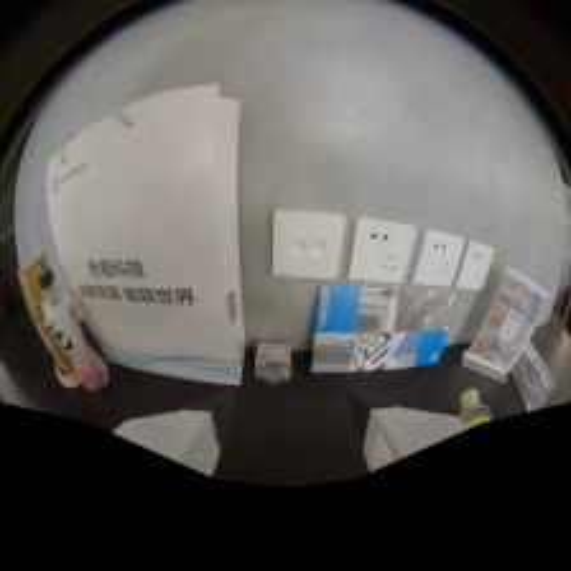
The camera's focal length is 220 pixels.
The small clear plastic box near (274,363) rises 1.0 in from the work surface.
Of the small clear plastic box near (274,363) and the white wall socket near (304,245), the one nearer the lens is the white wall socket.
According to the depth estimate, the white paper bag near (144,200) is 5.9 in from the camera.
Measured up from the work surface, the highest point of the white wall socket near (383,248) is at 8.7 in.
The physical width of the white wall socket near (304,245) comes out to 3.4 in.
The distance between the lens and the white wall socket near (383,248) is 10.5 in.
